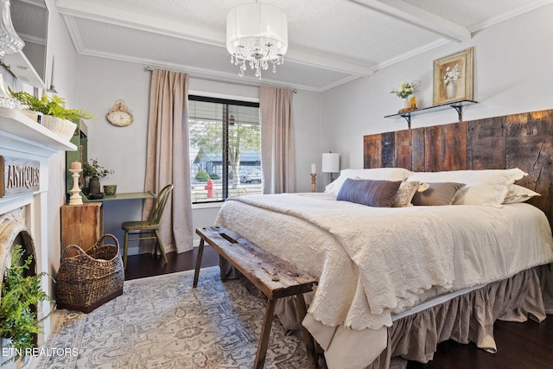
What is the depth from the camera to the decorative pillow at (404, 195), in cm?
246.3
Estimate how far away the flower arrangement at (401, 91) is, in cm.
340.4
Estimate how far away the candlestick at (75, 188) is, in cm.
255.5
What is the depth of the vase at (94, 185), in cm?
306.8
